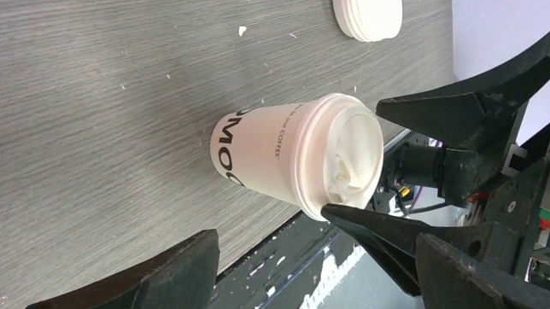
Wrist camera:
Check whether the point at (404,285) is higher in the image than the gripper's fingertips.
no

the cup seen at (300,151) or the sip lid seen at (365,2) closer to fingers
the cup

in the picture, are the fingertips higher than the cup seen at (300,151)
no

